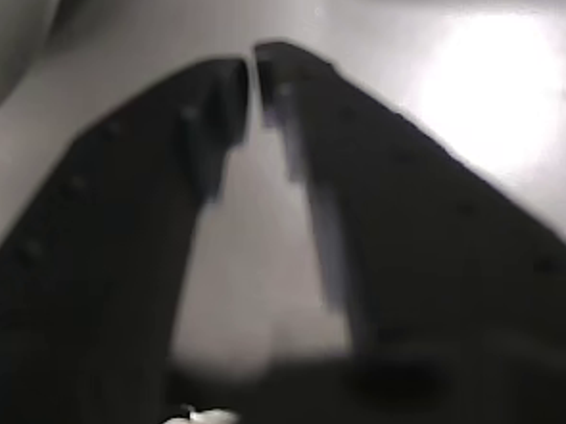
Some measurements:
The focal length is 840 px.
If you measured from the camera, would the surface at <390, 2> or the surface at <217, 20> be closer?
The closer one is the surface at <390, 2>.
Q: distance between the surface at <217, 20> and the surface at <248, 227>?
Best guess: 0.051 metres.
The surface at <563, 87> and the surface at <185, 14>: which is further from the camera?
I'd go with the surface at <185, 14>.
